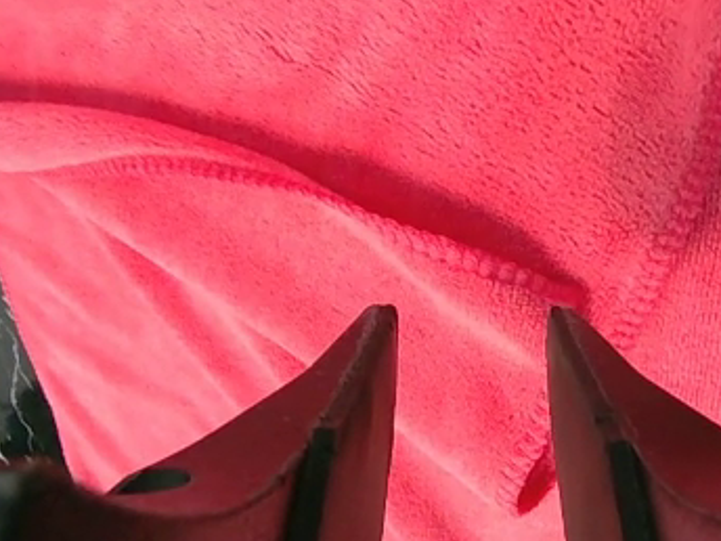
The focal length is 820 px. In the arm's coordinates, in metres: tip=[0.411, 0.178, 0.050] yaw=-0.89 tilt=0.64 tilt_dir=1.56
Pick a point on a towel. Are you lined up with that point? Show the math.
Towel: at (288, 15)
Going straight down, the gripper lands at: (541, 250)
Error right in the image ≈ -0.063 m
Error up in the image ≈ 0.042 m
Image right, in the arm's axes = (cos(yaw), sin(yaw)) = (cos(-0.89), sin(-0.89)) = (0.629, -0.777)
Image up, in the arm's axes = (-sin(yaw), cos(yaw)) = (0.777, 0.629)
Move = error right * image right + error up * image up = -0.063 * (0.629, -0.777) + 0.042 * (0.777, 0.629) = (-0.007, 0.075) m
Target = tip + move = (0.411, 0.178) + (-0.007, 0.075) = (0.404, 0.253) m
Distance to move = sqrt((-0.007)^2 + 0.075^2) = 0.075 m
Lined up (within 0.02 m)? 0.075 >= 0.02, so no
